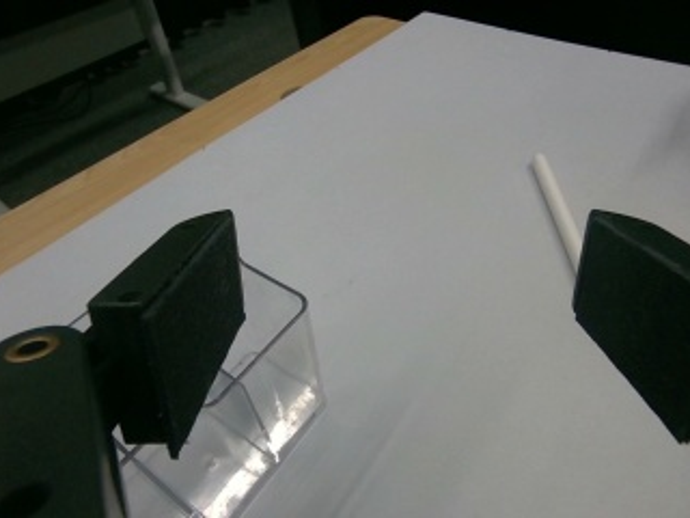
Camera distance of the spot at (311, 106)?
493 mm
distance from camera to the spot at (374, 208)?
377 mm
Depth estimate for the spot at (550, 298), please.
298 mm
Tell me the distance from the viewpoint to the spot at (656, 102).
448 mm
